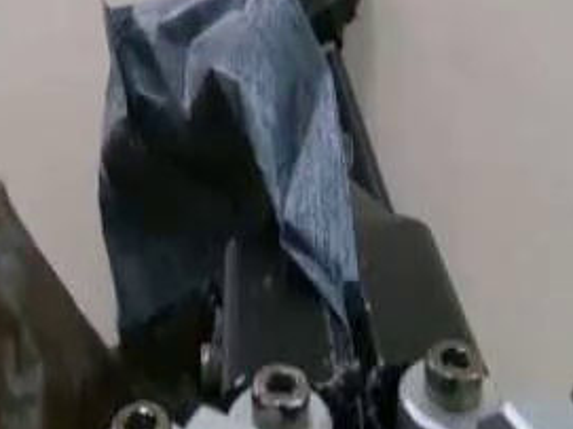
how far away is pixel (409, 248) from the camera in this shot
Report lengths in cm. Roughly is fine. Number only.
12
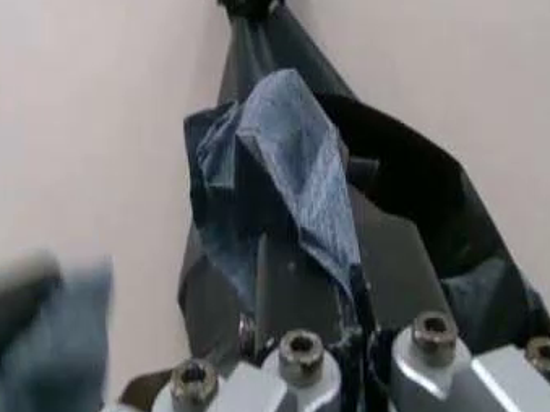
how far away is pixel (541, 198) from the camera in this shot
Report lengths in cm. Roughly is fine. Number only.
39
